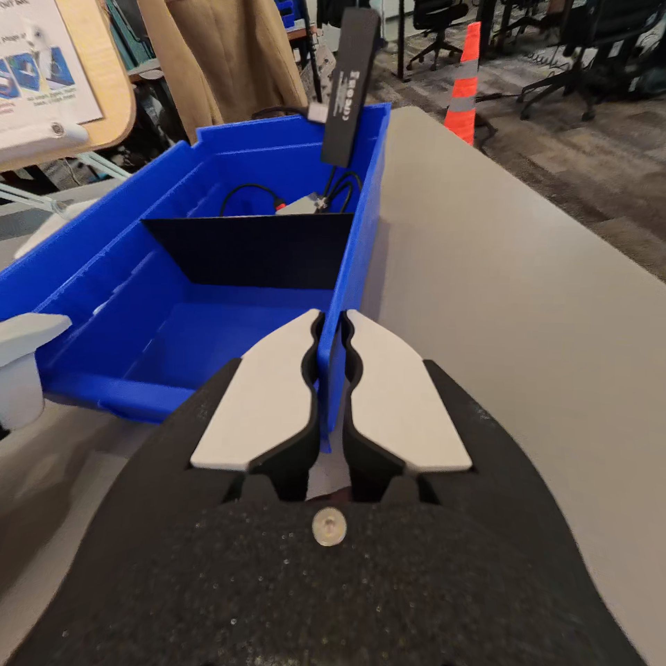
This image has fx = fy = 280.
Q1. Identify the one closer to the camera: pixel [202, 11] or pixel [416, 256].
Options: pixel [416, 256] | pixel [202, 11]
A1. pixel [416, 256]

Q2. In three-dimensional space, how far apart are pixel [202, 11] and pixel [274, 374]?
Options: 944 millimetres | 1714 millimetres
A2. 1714 millimetres

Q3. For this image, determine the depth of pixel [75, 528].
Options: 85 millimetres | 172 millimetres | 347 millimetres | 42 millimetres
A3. 172 millimetres

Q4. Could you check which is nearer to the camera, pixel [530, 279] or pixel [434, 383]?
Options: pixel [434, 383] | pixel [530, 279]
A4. pixel [434, 383]

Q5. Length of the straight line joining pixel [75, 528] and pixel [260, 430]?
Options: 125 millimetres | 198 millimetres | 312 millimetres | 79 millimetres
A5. 198 millimetres

